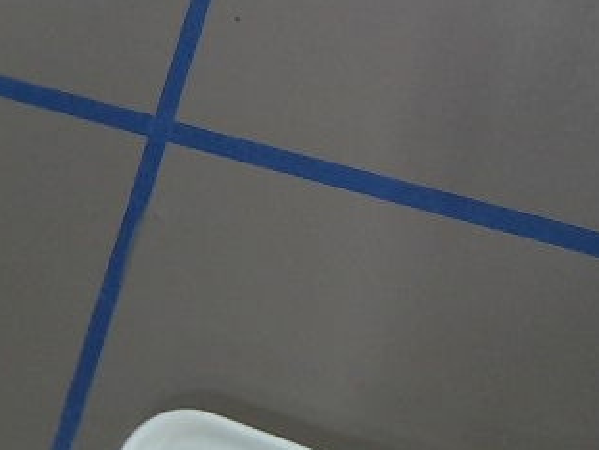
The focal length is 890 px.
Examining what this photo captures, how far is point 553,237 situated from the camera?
357 mm

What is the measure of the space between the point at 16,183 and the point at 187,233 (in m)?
0.092

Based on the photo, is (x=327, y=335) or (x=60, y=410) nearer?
(x=327, y=335)

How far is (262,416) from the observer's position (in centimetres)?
38.8

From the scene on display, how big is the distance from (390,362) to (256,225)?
0.085m

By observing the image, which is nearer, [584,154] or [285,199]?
[584,154]

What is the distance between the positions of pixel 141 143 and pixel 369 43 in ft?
0.381

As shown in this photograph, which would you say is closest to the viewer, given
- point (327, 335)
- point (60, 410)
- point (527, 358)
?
point (527, 358)

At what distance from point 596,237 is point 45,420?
258 millimetres

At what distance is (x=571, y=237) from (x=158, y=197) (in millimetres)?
186

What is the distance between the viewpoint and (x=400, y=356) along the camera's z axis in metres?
0.372

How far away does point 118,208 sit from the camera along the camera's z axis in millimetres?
422

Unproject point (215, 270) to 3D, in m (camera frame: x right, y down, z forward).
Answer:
(-0.037, 0.020, 0.403)

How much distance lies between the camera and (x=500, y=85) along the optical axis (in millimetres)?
370

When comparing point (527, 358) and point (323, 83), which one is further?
point (323, 83)

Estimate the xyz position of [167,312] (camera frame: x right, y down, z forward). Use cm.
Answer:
(-5.8, 3.9, 40.8)

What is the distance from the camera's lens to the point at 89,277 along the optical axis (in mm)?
422

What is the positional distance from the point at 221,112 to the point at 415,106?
0.090m

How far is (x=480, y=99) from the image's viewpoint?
372mm

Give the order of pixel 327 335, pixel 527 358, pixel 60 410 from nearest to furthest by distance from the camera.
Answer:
1. pixel 527 358
2. pixel 327 335
3. pixel 60 410

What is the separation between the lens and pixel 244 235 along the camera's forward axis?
40.0 centimetres

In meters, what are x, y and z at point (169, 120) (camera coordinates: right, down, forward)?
(-0.059, -0.049, 0.418)

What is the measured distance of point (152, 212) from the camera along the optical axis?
416 mm
